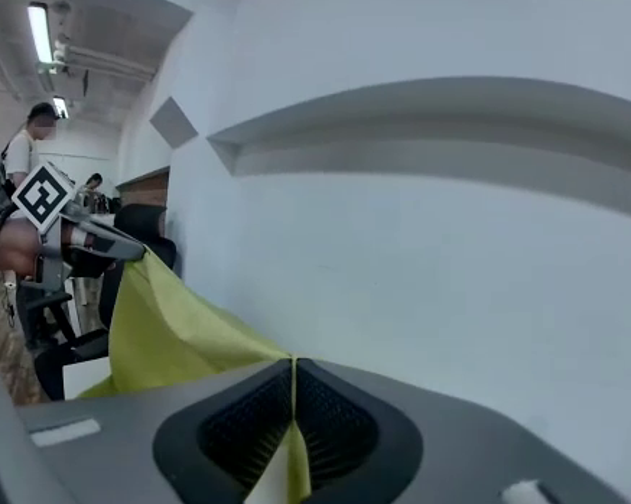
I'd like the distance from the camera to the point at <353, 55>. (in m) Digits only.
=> 0.381
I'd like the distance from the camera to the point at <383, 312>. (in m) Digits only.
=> 0.541
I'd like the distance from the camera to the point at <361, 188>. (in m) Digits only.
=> 0.561
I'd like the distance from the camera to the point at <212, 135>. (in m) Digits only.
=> 0.752
